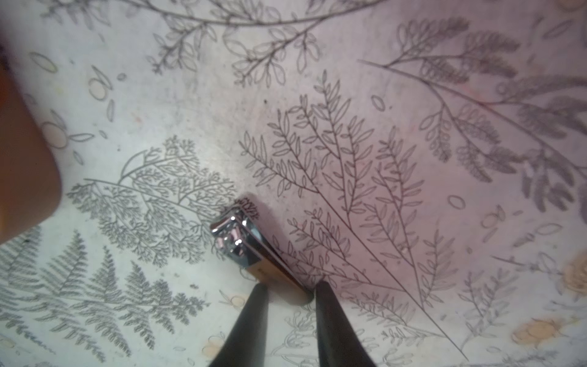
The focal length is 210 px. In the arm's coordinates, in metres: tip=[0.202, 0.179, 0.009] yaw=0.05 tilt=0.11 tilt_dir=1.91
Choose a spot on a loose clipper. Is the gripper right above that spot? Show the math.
Loose clipper: at (237, 242)
Where the gripper would land: (291, 296)
Offset right in the picture ~ -0.022 m
Offset up in the picture ~ 0.030 m
Picture right, in the arm's axes = (cos(yaw), sin(yaw)) = (cos(0.05), sin(0.05)) = (0.999, 0.050)
Picture up, in the arm's axes = (-sin(yaw), cos(yaw)) = (-0.050, 0.999)
Move = offset right * picture right + offset up * picture up = -0.022 * (0.999, 0.050) + 0.030 * (-0.050, 0.999) = (-0.023, 0.029) m
Goal = tip + move = (0.202, 0.179) + (-0.023, 0.029) = (0.179, 0.208) m
Distance to move = sqrt((-0.023)**2 + 0.029**2) = 0.037 m
Lined up (within 0.02 m)? 0.037 >= 0.02, so no
